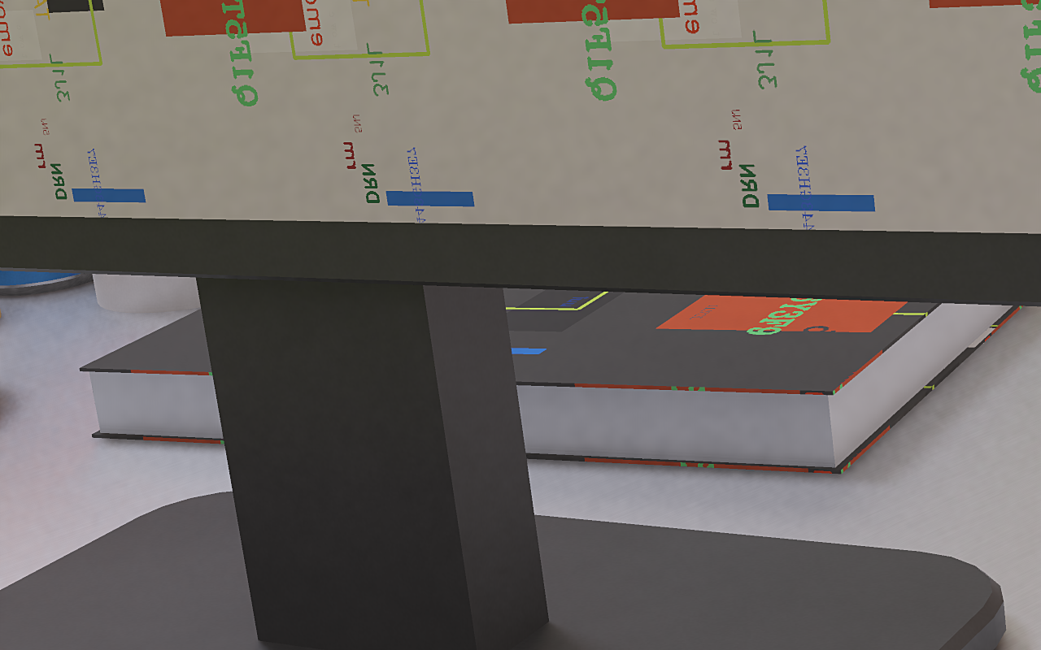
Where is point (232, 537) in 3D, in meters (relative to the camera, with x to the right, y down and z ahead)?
(-0.066, 0.049, 0.567)

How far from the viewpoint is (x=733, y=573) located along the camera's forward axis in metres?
0.505

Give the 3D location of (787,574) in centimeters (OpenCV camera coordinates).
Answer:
(5.4, 5.1, 50.0)

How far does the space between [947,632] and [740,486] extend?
0.128 meters

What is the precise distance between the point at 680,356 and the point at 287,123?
20.0cm

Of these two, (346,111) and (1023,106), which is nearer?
(1023,106)

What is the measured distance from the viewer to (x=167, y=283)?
825 mm

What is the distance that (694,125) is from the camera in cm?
40.0

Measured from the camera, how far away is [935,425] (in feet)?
1.999

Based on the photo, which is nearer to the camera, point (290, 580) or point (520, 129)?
point (520, 129)

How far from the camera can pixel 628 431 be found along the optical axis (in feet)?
2.004

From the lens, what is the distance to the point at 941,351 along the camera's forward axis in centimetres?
64.8

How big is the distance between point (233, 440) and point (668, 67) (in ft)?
0.454

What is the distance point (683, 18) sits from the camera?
1.296 ft

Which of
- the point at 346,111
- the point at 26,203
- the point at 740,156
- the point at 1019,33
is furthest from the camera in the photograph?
the point at 26,203

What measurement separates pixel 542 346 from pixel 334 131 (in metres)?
0.215

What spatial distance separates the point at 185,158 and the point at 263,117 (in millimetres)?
22

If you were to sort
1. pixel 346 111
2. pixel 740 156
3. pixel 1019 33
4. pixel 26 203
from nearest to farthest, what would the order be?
pixel 1019 33 < pixel 740 156 < pixel 346 111 < pixel 26 203

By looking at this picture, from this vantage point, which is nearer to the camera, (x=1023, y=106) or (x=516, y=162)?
(x=1023, y=106)

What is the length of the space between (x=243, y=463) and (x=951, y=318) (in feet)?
0.775

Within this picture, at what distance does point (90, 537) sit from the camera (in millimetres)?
612

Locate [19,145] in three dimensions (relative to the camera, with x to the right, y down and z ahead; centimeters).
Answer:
(-9.8, -3.5, 48.5)

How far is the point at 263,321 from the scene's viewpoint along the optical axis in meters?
0.477
